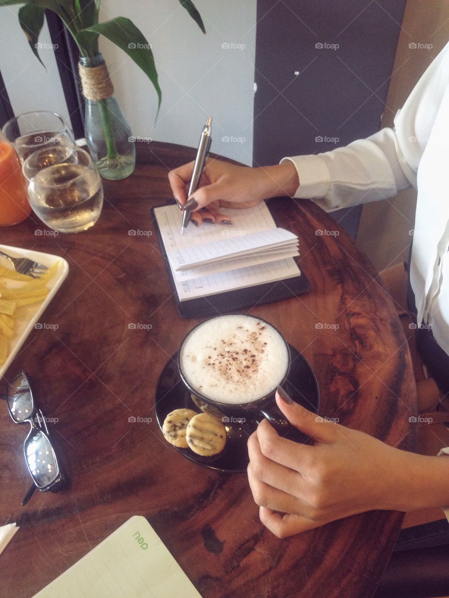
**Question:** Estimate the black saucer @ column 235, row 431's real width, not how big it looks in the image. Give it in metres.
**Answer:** 0.150 m.

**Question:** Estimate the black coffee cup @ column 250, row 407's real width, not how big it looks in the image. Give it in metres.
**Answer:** 0.088 m.

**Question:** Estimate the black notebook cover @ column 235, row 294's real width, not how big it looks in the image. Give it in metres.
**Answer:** 0.133 m.

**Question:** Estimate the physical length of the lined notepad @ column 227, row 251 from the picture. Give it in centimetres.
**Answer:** 14.3 cm.

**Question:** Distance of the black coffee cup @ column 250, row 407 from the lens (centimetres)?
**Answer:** 52.5 cm.

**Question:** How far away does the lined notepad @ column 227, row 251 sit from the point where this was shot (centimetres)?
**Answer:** 68.9 cm.

